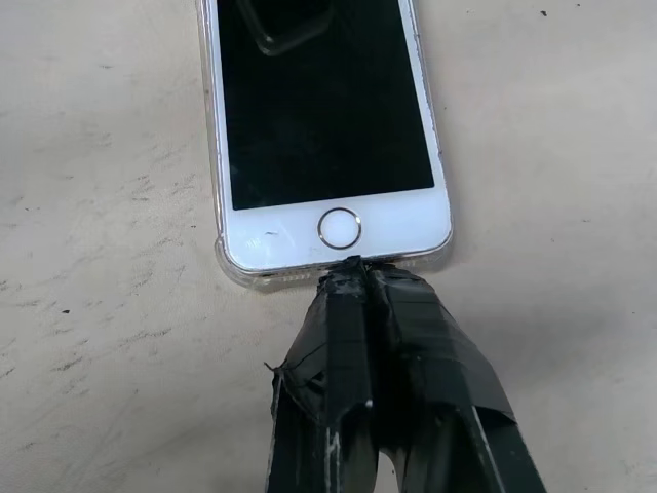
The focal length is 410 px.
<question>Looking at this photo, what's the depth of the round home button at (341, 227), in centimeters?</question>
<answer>10.6 cm.</answer>
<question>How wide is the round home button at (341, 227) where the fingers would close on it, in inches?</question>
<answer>0.4 in.</answer>
